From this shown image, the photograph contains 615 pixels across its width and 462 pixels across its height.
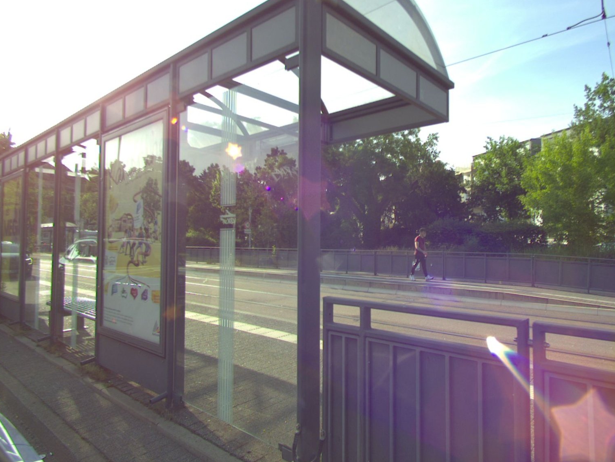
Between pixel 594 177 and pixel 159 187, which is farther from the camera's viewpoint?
pixel 594 177

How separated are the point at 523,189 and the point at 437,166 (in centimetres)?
1135

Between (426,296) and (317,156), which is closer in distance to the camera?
(317,156)

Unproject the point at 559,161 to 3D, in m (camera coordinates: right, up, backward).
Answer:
(13.65, 3.62, -21.41)

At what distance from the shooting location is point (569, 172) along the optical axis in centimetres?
2099

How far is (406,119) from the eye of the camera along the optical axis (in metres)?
3.71

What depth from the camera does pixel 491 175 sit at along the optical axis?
98.4 feet

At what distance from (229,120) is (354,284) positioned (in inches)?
426

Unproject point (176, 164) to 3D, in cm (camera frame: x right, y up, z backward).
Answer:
(-95, 47, -301)

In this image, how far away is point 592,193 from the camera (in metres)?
22.2

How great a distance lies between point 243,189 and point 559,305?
9.10 meters

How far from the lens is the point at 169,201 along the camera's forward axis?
9.43ft

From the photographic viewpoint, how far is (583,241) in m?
20.1

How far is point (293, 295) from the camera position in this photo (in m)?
12.0

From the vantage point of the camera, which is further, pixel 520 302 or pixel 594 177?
pixel 594 177

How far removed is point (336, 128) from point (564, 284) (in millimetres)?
10288

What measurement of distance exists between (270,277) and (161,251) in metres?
12.9

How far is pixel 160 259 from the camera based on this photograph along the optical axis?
3059 millimetres

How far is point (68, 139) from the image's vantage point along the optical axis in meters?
4.59

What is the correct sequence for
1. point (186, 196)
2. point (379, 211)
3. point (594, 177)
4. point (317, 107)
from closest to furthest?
point (317, 107) < point (186, 196) < point (594, 177) < point (379, 211)

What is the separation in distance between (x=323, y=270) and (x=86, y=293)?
32.0 feet

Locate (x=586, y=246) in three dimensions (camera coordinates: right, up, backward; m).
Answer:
(14.12, -0.77, -20.02)

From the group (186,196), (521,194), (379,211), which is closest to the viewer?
(186,196)
